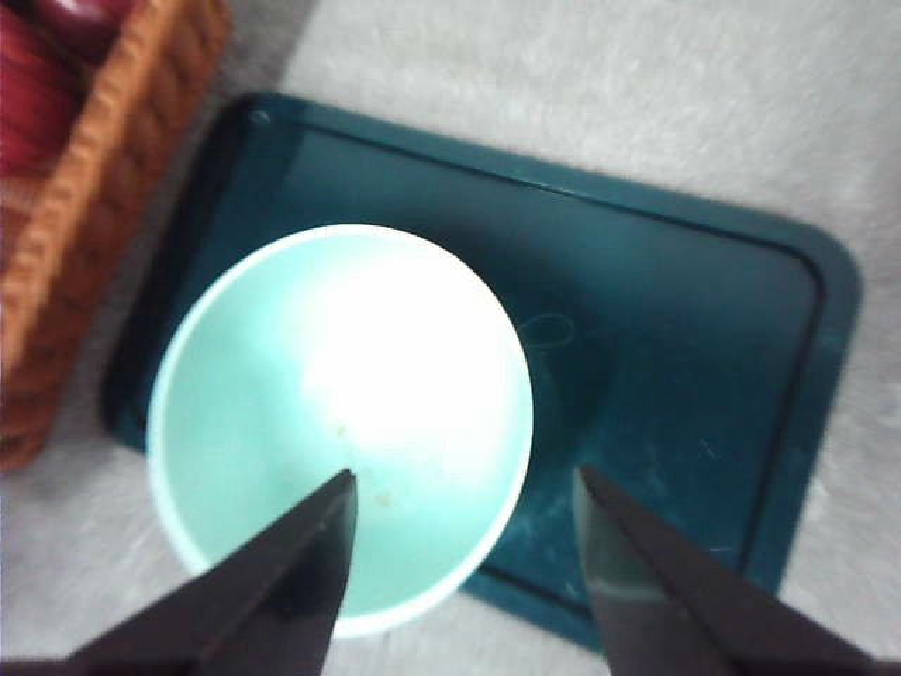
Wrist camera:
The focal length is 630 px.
What is the projected distance from the fingertips to the dark teal plate at (683, 323) along the approach direction?
(a) 11.1 centimetres
(b) 25.0 centimetres
(c) 16.7 centimetres
(d) 7.4 centimetres
Answer:
(a) 11.1 centimetres
In the direction the fingers point, how far is the teal bowl at (352, 348) ahead of the jaws?
(a) 24.3 centimetres
(b) 6.5 centimetres
(c) 12.6 centimetres
Answer:
(c) 12.6 centimetres
Left or right: which way must the jaws travel to line up with the dark teal plate at (683, 323)?
(a) right
(b) left
Answer:
(a) right
Which way must you shift to be aligned with the teal bowl at (352, 348): left or right?
(a) left
(b) right
Answer:
(a) left
